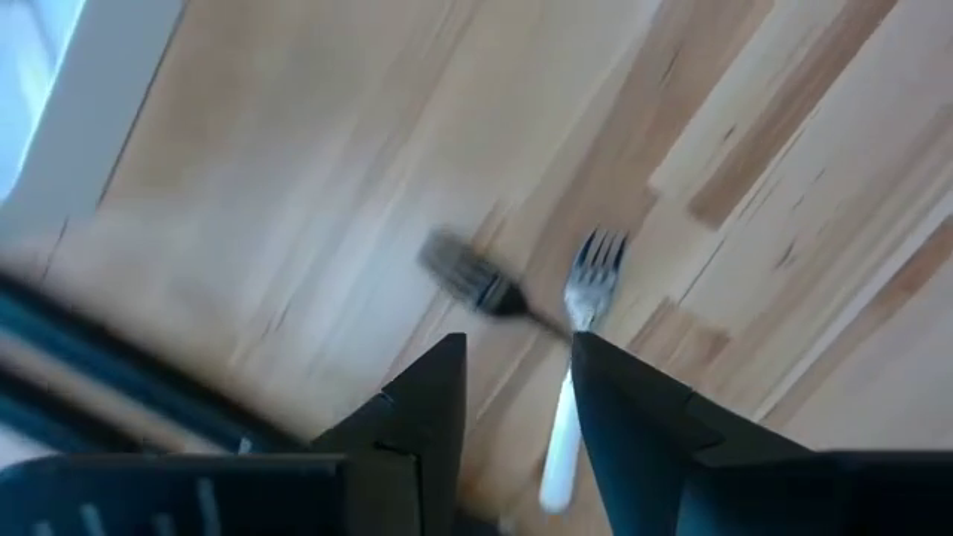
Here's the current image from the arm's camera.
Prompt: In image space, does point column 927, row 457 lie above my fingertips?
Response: no

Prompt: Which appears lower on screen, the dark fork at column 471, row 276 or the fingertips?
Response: the fingertips

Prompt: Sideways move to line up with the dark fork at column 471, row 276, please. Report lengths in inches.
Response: left: 0.6 inches

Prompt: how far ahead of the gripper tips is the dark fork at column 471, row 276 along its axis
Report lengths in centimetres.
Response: roughly 13.4 centimetres

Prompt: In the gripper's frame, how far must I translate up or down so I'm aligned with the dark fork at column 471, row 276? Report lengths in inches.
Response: down: 1.2 inches

